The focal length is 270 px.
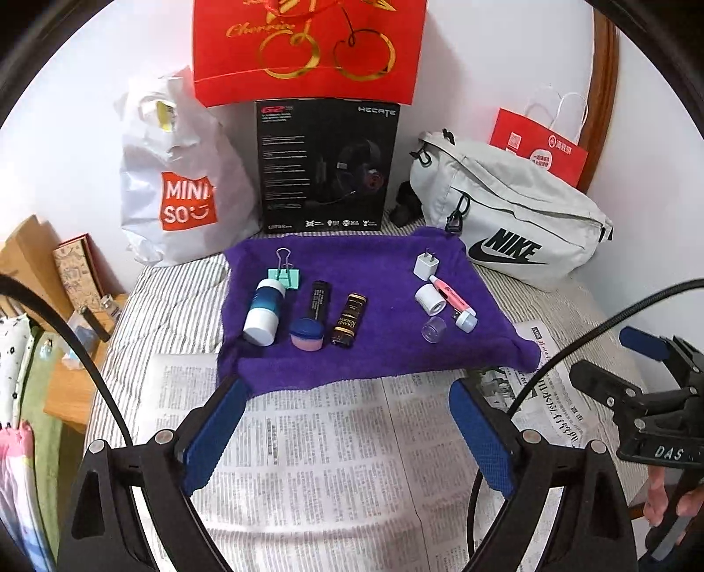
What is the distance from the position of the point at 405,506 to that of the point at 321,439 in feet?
0.333

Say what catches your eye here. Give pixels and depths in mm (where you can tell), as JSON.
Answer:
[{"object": "red gift bag", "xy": [308, 49]}, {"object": "blue lid", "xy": [307, 335], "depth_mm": 269}, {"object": "newspaper", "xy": [335, 445], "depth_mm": 227}, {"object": "pink pen-like gadget", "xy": [451, 296], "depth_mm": 350}, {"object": "purple towel", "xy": [379, 361], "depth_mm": 256}, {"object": "blue band", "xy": [264, 311]}]

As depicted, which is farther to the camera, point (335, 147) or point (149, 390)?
point (335, 147)

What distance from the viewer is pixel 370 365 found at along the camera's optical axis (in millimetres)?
261

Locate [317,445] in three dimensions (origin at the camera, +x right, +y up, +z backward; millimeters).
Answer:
(-28, -129, -225)

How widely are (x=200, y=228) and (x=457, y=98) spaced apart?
20.00 inches

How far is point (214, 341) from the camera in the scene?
29.4 cm

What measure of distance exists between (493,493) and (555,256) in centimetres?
37.0

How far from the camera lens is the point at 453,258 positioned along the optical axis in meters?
0.394

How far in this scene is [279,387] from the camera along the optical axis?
25.7 cm

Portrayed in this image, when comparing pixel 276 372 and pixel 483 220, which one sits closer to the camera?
pixel 276 372

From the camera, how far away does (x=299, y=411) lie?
248mm

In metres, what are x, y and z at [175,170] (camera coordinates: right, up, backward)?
(-0.202, 0.160, -0.240)

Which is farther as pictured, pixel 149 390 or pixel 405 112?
pixel 405 112

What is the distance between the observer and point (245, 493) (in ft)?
0.602

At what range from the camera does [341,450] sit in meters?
0.224

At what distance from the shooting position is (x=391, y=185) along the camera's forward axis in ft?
1.653

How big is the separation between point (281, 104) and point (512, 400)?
1.579 ft
